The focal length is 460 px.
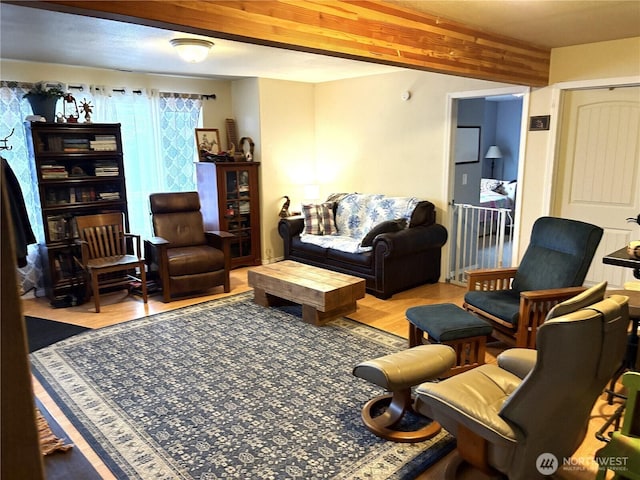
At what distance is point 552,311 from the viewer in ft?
5.58

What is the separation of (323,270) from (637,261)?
2.52 m

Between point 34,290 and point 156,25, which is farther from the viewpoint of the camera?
point 34,290

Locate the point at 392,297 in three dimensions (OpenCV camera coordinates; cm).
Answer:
(73, 58, 465)

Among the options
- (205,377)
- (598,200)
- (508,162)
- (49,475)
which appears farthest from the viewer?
(508,162)

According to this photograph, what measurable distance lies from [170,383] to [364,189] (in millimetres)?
3545

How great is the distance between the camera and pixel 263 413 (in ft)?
8.60

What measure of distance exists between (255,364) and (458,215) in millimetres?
2915

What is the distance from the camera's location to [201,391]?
2.87 metres

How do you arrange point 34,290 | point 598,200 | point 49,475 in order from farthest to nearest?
1. point 34,290
2. point 598,200
3. point 49,475

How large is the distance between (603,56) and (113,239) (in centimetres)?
474

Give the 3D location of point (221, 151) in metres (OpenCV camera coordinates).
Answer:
(-1.25, -1.12, 5.84)

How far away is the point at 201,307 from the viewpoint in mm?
4383

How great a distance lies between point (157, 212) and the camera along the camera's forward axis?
194 inches

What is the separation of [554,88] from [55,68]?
15.6 feet

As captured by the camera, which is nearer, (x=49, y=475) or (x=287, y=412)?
(x=49, y=475)

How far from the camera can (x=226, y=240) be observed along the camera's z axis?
4.80m

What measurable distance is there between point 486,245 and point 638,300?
4275 millimetres

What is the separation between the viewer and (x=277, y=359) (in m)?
3.28

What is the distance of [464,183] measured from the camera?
6723 millimetres

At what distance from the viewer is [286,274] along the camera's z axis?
14.0ft

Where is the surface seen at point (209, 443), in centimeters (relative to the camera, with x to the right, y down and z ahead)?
(-57, 105, 237)

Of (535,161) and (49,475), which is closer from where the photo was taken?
(49,475)
